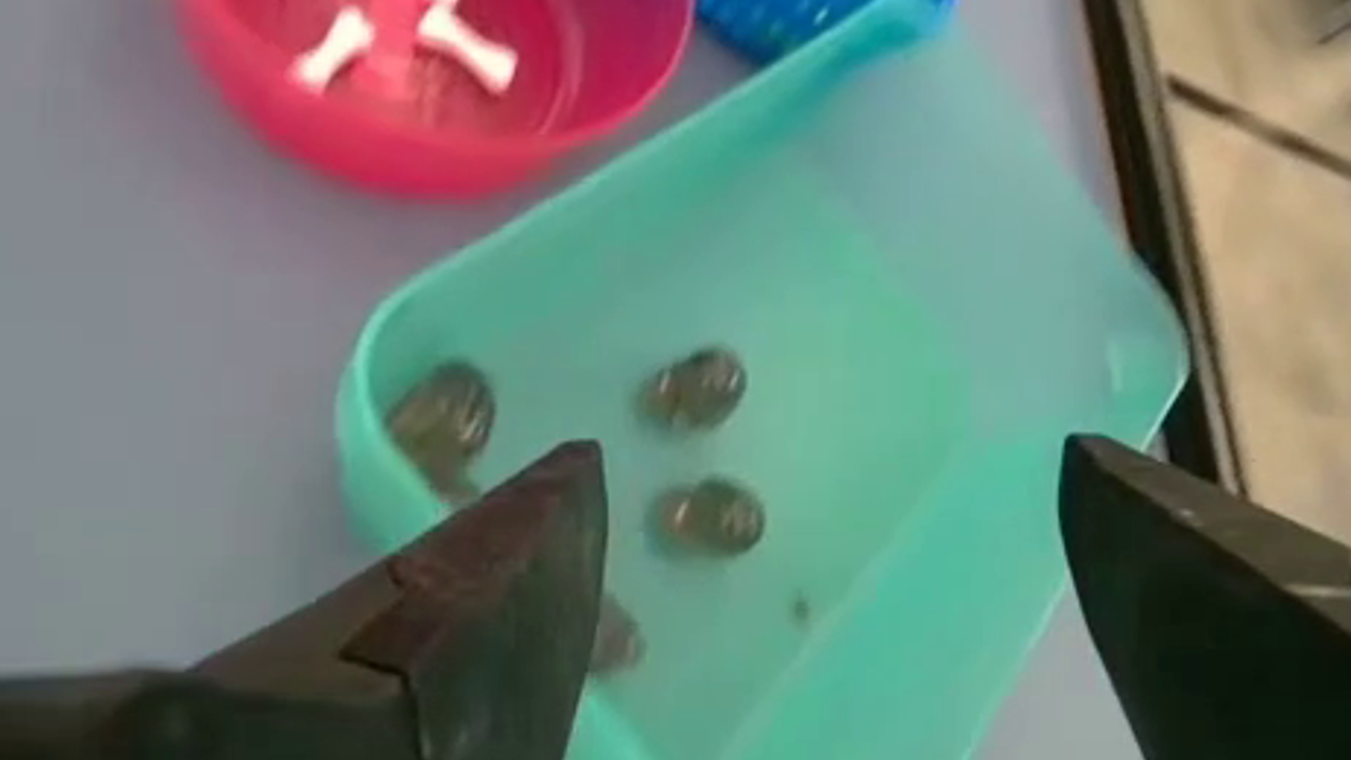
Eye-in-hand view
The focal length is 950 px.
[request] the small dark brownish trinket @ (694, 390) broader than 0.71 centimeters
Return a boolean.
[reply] True
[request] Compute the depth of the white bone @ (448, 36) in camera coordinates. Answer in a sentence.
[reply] The white bone @ (448, 36) sits about 23.1 centimeters away.
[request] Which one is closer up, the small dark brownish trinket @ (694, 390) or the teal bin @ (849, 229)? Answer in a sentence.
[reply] The small dark brownish trinket is nearer.
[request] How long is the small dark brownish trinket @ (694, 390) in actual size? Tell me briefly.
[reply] close to 2.6 centimeters
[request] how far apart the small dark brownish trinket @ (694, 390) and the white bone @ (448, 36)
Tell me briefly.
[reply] About 10.5 centimeters, straight-line.
